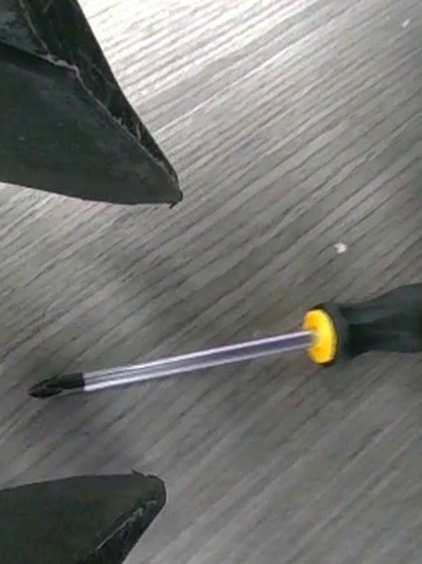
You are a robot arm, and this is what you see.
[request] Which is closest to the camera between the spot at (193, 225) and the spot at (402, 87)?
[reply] spot at (193, 225)
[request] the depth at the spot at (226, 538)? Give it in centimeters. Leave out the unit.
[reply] 18.3
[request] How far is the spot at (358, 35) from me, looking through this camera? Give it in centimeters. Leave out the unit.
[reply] 21.8
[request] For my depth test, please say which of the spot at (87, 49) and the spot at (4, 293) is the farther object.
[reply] spot at (4, 293)
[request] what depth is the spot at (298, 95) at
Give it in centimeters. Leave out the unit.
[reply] 20.8
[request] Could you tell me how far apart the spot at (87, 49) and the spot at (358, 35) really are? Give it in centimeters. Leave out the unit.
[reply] 13.8
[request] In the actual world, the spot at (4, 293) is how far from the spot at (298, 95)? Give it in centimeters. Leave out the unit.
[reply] 9.9
